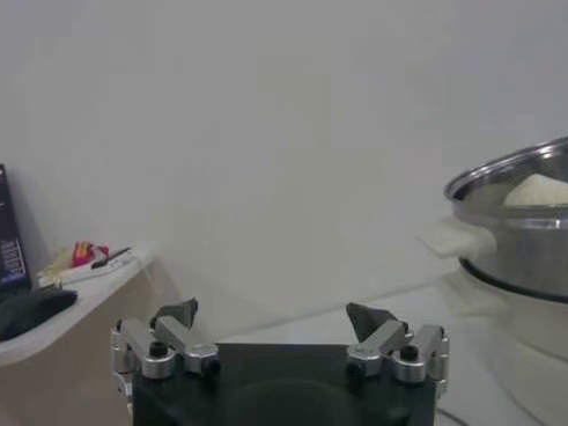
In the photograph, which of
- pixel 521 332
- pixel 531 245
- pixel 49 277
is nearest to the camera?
pixel 531 245

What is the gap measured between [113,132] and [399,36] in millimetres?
519

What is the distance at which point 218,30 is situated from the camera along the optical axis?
0.645 meters

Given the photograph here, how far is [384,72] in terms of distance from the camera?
2.084 ft

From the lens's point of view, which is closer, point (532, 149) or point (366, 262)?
point (532, 149)

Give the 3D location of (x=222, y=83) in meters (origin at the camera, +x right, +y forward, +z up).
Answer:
(-0.107, 0.658, 0.223)

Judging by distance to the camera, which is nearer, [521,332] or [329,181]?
[521,332]

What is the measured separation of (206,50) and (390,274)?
19.85 inches

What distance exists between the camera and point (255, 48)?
645mm

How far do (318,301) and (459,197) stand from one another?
13.91 inches

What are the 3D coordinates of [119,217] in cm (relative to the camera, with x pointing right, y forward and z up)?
(-31.5, 70.8, -0.8)

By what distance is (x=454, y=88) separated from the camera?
2.070 feet

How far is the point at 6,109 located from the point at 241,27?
47.9 centimetres

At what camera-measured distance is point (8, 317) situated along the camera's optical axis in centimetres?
41.6

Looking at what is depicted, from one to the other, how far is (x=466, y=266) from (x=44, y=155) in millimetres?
734

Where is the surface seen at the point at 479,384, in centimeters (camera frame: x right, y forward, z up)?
(19.7, 39.5, -17.4)

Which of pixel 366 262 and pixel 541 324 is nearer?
pixel 541 324

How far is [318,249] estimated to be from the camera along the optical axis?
2.255 ft

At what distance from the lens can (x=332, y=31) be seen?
24.88 inches

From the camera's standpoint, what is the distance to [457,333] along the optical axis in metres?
0.497

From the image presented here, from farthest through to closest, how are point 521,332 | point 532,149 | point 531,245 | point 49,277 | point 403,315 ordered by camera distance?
point 49,277, point 403,315, point 532,149, point 521,332, point 531,245

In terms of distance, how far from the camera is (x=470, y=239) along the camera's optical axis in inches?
12.66

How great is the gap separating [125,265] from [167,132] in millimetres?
247
